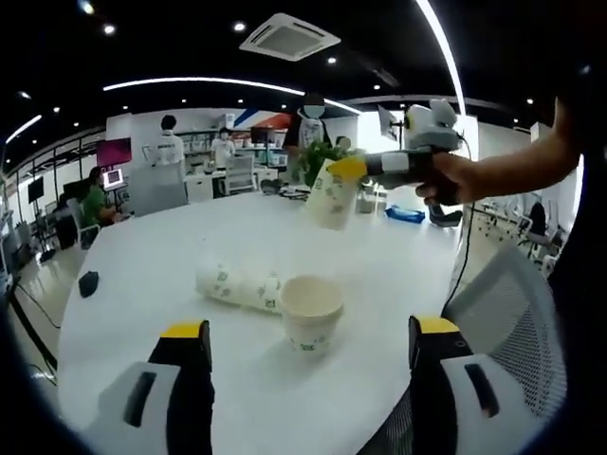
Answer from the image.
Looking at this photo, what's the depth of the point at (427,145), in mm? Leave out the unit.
210
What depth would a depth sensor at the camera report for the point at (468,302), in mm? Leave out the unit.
251
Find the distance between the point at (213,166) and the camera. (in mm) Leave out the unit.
3785
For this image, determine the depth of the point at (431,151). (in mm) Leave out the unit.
204
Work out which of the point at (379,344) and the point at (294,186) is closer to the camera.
point at (379,344)
